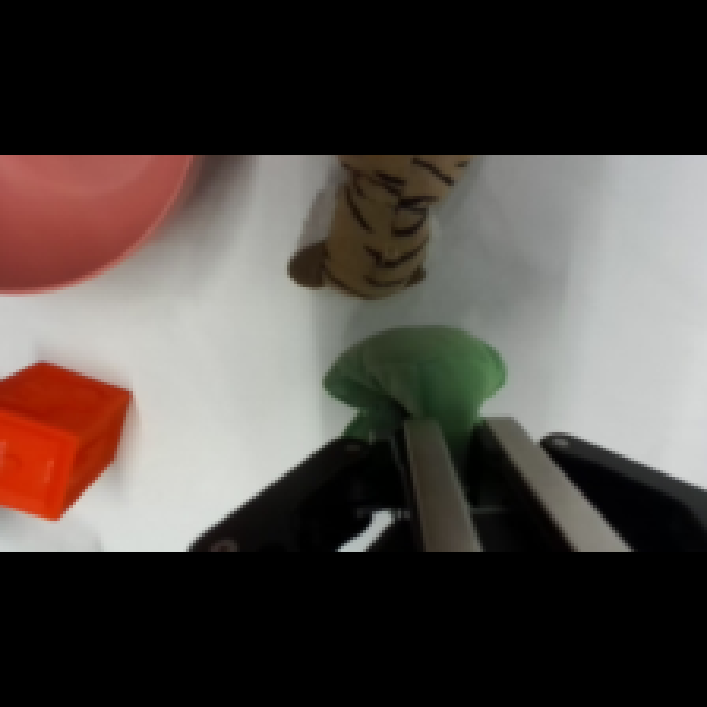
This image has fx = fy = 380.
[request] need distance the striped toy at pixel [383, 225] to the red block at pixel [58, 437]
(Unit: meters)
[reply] 0.186 meters or so.
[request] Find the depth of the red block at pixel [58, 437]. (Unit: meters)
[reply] Looks like 0.188 meters.
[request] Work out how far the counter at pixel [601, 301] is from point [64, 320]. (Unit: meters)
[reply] 0.306 meters
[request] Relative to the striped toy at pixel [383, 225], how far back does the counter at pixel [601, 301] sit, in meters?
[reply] That's about 0.075 meters.
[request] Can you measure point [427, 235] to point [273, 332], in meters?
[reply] Roughly 0.107 meters in a straight line.
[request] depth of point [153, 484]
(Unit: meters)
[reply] It's roughly 0.251 meters from the lens.
